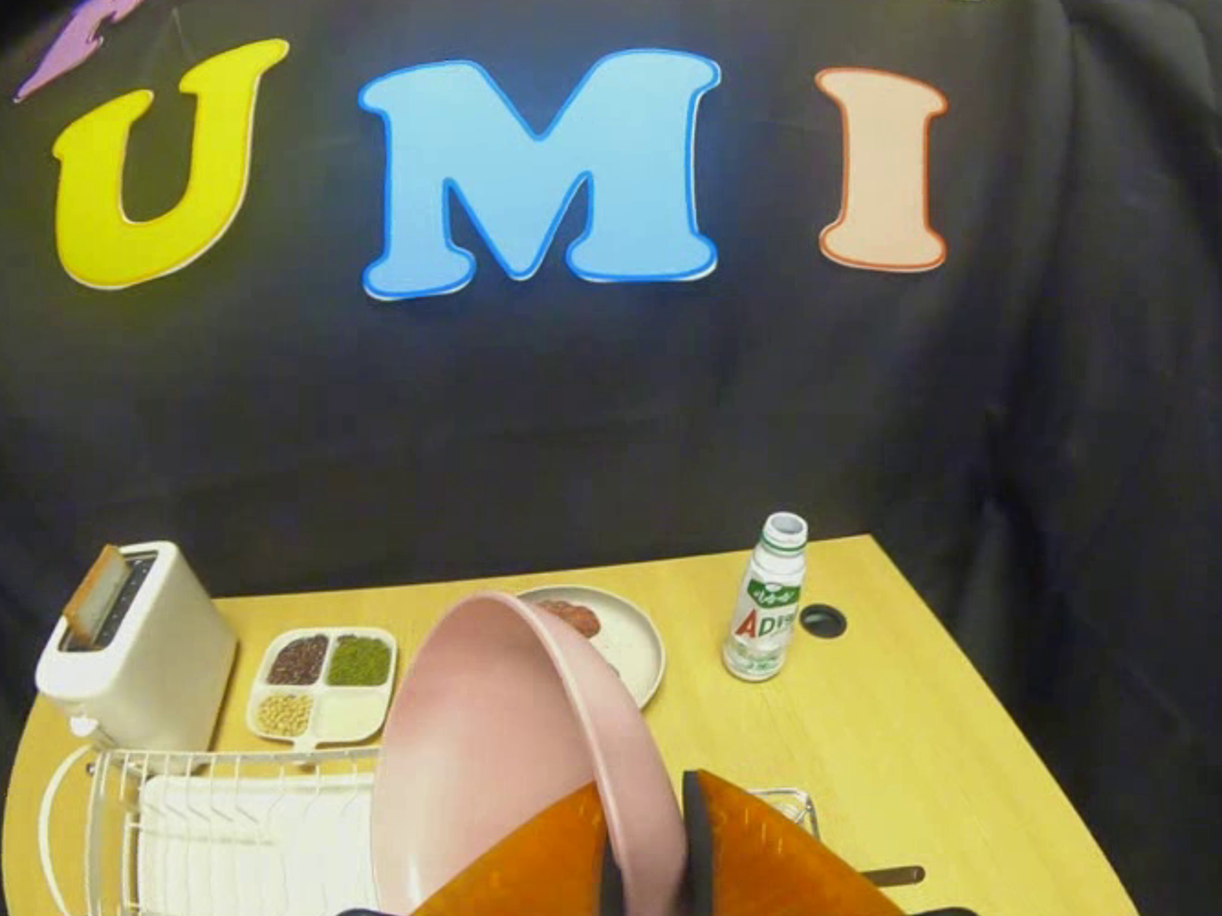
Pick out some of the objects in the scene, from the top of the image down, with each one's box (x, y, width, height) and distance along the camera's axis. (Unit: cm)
blue letter: [359, 49, 361, 251]; 43.8 cm
orange letter: [815, 68, 132, 205]; 54.7 cm
white bottle: [722, 511, 86, 171]; 52.6 cm
white plate: [517, 584, 148, 123]; 61.3 cm
white divided food tray: [245, 627, 153, 124]; 48.1 cm

